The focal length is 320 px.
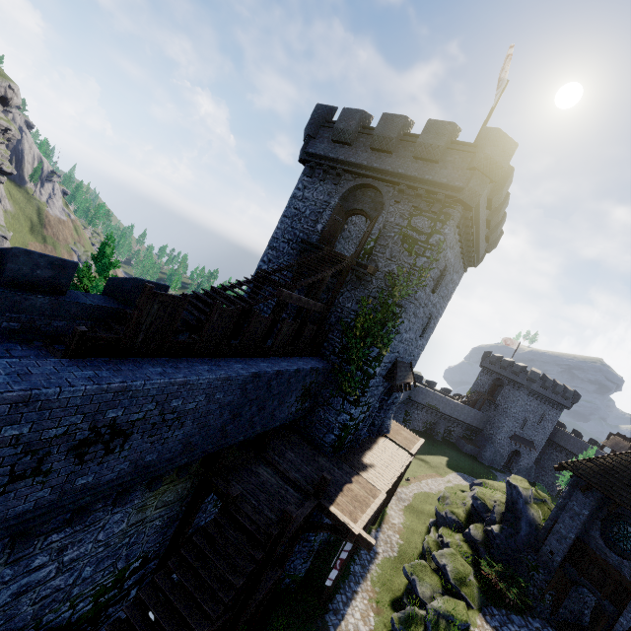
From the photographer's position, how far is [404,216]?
52.8ft

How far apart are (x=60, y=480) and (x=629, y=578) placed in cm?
2355

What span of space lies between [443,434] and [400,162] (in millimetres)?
49642

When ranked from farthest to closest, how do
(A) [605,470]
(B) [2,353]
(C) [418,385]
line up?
(C) [418,385] > (A) [605,470] > (B) [2,353]

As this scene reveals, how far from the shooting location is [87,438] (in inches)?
227

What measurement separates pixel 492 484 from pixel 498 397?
3153 cm

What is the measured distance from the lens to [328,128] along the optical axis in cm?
1856

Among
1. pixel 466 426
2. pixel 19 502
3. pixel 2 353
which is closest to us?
pixel 19 502

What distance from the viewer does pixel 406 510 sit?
85.5 ft

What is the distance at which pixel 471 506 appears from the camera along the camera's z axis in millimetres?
22688

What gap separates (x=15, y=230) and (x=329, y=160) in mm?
96245

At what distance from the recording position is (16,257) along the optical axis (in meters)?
7.22

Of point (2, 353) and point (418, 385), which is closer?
point (2, 353)

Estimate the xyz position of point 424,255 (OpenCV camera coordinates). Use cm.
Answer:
(530, -290, 1534)

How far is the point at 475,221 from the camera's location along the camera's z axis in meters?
16.8

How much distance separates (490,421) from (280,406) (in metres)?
53.6

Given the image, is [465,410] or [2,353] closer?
[2,353]

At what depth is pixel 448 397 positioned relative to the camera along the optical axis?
2046 inches

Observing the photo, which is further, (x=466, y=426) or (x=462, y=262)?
(x=466, y=426)

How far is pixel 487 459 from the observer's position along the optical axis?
5097 centimetres

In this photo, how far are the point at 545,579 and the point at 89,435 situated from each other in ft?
77.8

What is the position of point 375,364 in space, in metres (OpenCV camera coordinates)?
(2.97, 2.43, 15.69)

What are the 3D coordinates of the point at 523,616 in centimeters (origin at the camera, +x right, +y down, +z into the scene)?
(1067, 1548, 1622)
